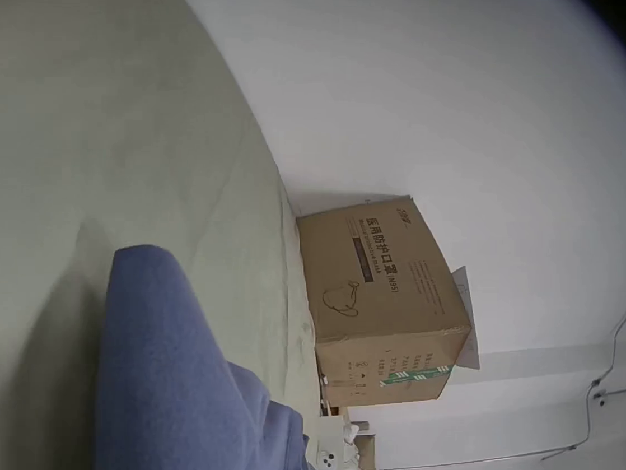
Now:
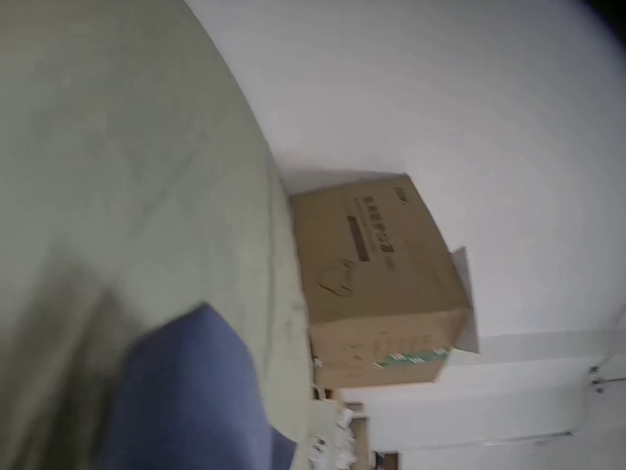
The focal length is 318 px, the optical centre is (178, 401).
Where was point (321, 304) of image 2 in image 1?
[327, 323]
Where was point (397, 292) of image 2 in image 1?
[400, 311]
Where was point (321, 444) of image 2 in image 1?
[330, 458]
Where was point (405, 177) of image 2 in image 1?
[408, 198]
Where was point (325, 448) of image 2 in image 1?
[333, 463]
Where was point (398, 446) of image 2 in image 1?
[403, 465]
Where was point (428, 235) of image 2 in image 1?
[429, 255]
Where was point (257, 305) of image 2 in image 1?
[274, 324]
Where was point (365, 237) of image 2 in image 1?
[369, 258]
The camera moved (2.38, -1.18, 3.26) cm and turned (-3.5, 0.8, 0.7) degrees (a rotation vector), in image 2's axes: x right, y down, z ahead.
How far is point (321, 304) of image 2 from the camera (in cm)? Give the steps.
In image 1: (327, 323)
Lens distortion: too large to triangulate
Estimated depth ~ 82.4 cm
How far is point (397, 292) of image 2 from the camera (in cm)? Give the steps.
In image 1: (400, 311)
Lens distortion: too large to triangulate
Estimated depth ~ 71.8 cm
